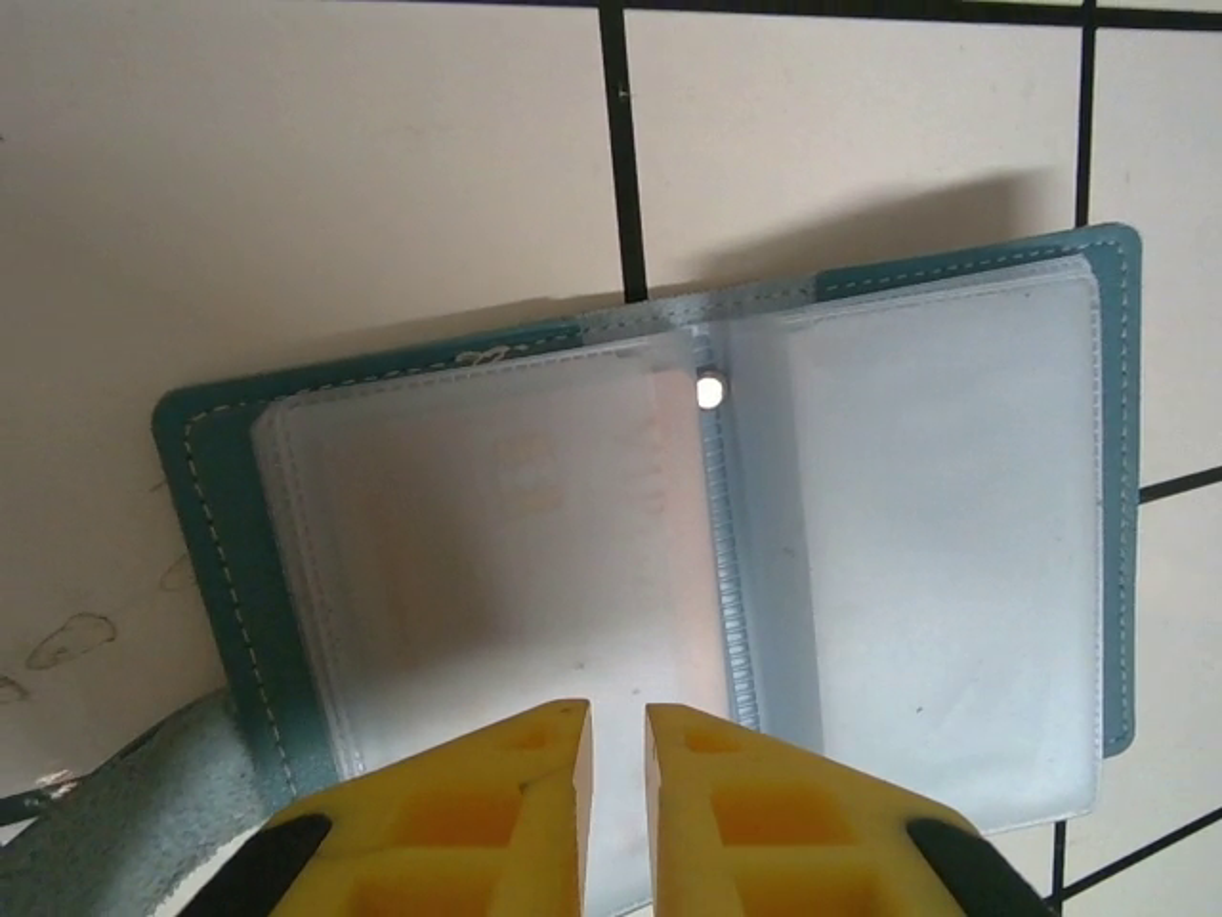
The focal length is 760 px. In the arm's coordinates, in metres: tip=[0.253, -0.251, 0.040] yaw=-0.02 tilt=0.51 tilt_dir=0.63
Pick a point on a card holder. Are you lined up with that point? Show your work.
Card holder: at (669, 554)
Going straight down, the gripper lands at: (556, 666)
Offset right in the picture ≈ 0.019 m
Offset up in the picture ≈ 0.015 m
Picture right, in the arm's axes = (cos(yaw), sin(yaw)) = (cos(-0.02), sin(-0.02)) = (1.000, -0.020)
Picture up, in the arm's axes = (-sin(yaw), cos(yaw)) = (0.020, 1.000)
Move = offset right · picture right + offset up · picture up = 0.019 · (1.000, -0.020) + 0.015 · (0.020, 1.000) = (0.019, 0.015) m
Target = tip + move = (0.253, -0.251) + (0.019, 0.015) = (0.272, -0.236) m
Length of the move = √(0.019² + 0.015²) = 0.024 m
Lined up (within 0.02 m)? 0.024 ≥ 0.02, so no
